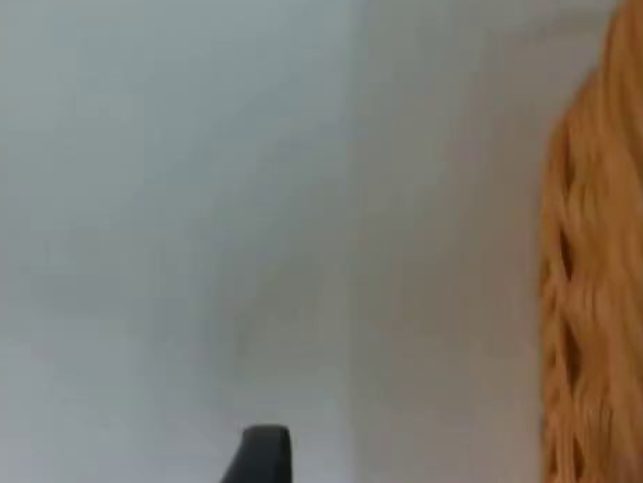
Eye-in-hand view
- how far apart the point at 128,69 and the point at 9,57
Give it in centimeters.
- 2.5cm.
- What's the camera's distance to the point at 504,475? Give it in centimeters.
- 21.2cm.
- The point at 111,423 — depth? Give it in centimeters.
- 18.2cm.
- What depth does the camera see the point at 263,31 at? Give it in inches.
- 7.9in.
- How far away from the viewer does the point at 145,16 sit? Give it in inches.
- 7.5in.
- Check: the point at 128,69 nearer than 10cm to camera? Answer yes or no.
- No.
